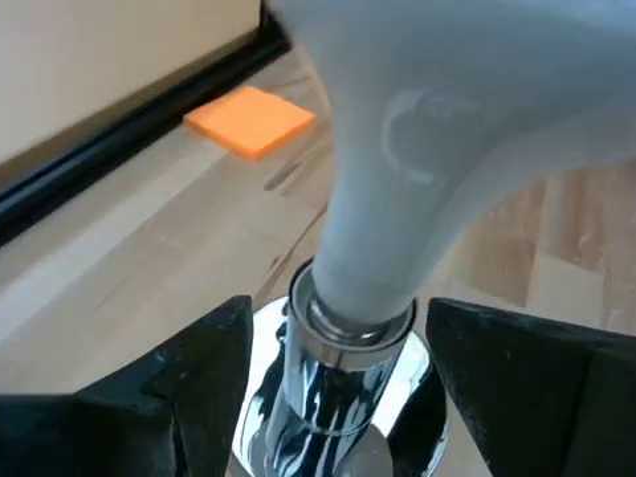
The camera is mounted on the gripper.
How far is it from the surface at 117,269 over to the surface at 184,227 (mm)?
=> 48 millimetres
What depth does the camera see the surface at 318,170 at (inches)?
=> 12.3 inches
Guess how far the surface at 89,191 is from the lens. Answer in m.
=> 0.269 metres
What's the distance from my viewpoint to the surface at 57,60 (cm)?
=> 32.0 centimetres
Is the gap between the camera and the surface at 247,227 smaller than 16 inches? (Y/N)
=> Y
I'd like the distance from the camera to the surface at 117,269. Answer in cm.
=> 22.7 centimetres
